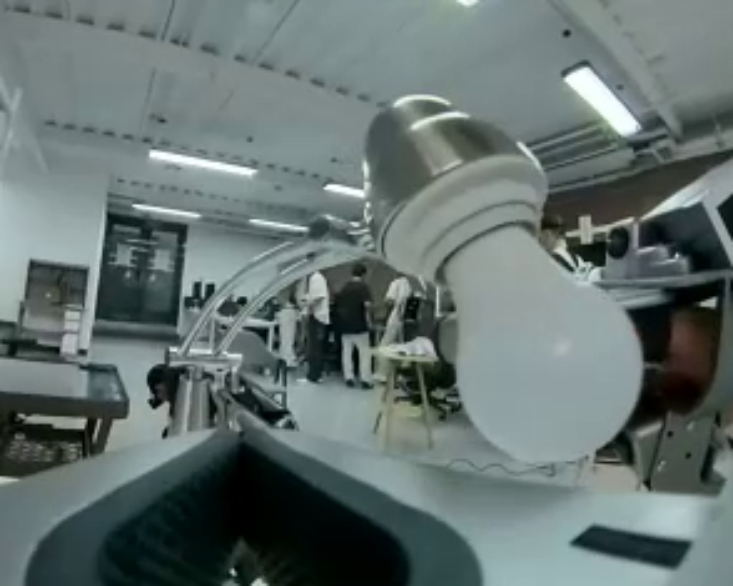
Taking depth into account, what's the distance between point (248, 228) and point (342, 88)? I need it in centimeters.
~252.6 cm

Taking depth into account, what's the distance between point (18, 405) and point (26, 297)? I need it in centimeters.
~409.5 cm

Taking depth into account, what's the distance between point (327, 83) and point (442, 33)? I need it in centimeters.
~102.2 cm

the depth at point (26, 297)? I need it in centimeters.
~348.0 cm

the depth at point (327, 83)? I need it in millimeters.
~2857 mm

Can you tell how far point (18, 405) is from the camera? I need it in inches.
~33.8 in

